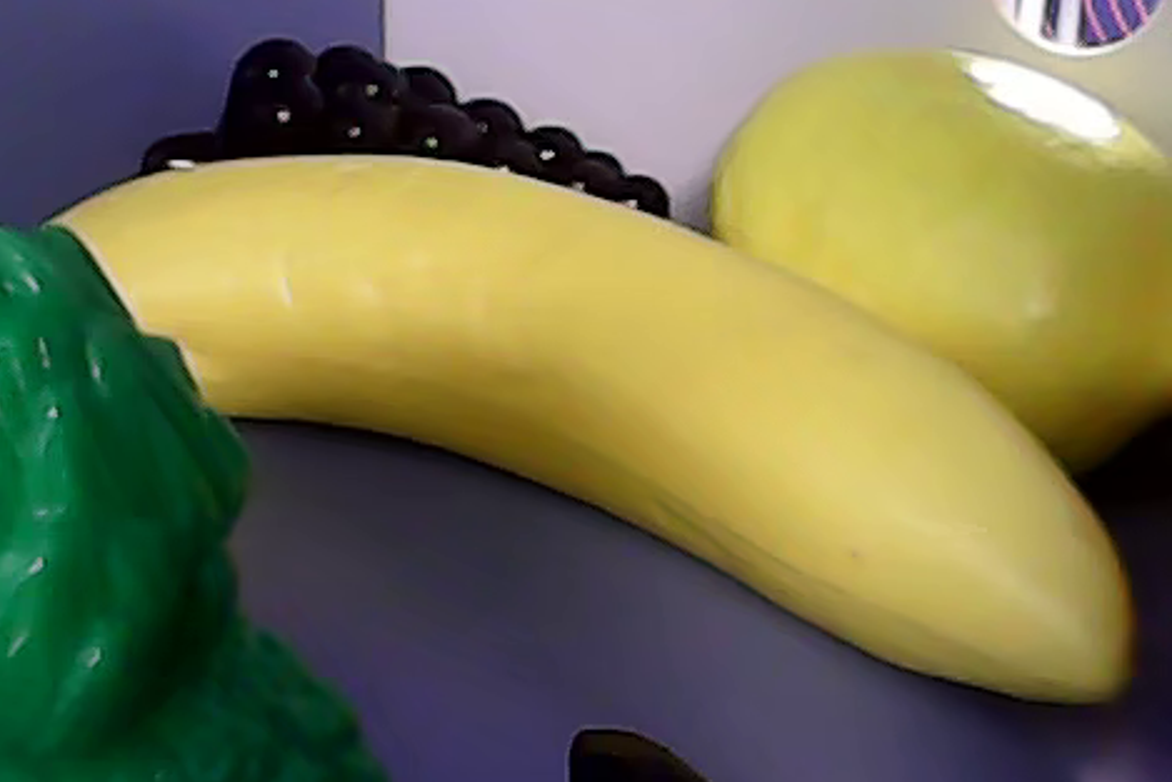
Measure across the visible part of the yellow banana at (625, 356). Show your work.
Real size ≈ 3.5 cm
Edges: (574, 495), (675, 226)
Size in pixels = √((675 − 574)² + (495 − 226)²) = 287 px
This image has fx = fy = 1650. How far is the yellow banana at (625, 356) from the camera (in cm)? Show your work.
Distance = focal length × real size ÷ size in pixels = 1650 × 3.5 ÷ 287 = 20.1 cm
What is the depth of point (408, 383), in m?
0.203
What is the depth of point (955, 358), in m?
0.193
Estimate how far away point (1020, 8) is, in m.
0.238
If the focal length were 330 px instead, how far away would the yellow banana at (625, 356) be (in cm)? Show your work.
Distance = focal length × real size ÷ size in pixels = 330 × 3.5 ÷ 287 = 4.0 cm
